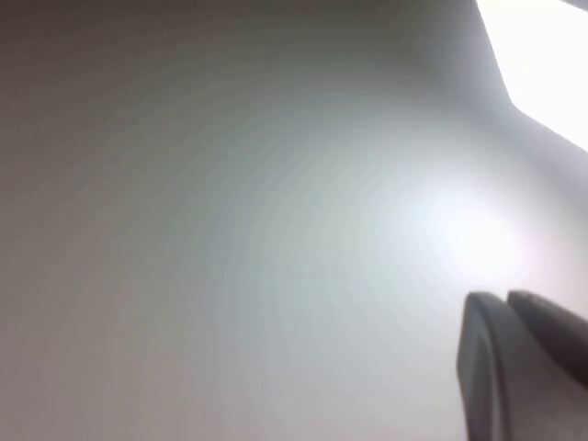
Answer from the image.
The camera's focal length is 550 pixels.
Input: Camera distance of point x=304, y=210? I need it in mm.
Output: 1047 millimetres
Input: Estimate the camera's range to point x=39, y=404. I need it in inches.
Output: 30.5 inches
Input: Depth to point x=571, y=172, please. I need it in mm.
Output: 1317 millimetres
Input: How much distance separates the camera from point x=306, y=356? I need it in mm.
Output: 927 millimetres
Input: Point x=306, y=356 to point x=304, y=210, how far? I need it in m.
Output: 0.275 metres
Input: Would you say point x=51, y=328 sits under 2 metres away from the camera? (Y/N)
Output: Y
